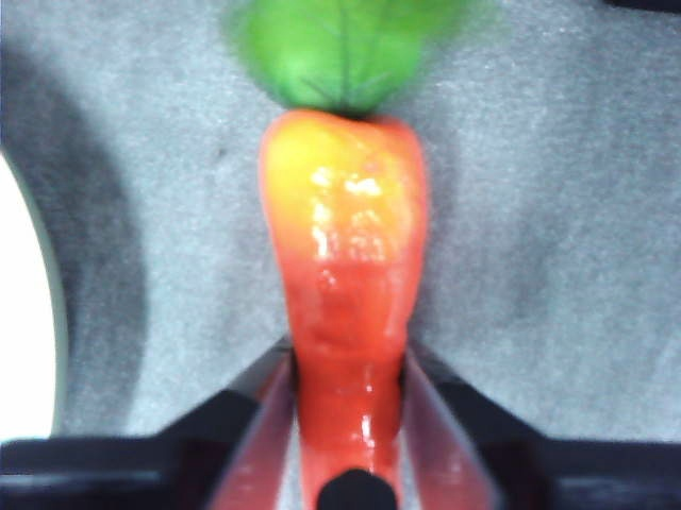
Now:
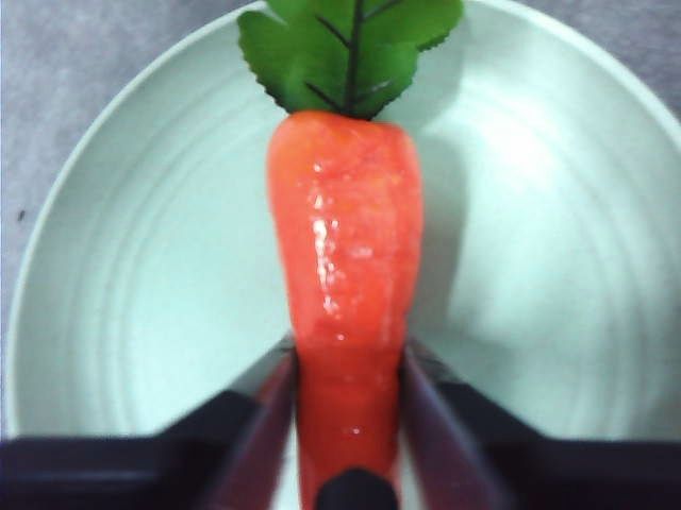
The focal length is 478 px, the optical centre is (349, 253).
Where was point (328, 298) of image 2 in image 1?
moved
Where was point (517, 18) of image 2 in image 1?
out of view
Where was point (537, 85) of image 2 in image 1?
out of view
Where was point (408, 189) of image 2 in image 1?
moved
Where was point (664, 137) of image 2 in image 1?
out of view
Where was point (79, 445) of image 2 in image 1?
on the gripper
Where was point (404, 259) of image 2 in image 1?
moved
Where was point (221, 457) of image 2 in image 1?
on the gripper
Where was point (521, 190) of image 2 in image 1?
out of view
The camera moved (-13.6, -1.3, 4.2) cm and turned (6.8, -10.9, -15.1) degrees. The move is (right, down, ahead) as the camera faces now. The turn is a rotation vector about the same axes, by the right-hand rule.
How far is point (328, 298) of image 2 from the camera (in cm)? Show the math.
Same point in image 1: it moved, so can't triangulate
Depth by eye ≈ 11.2 cm
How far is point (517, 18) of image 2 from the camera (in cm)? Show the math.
Same point in image 1: out of view, so can't triangulate
Depth by eye ≈ 12.5 cm
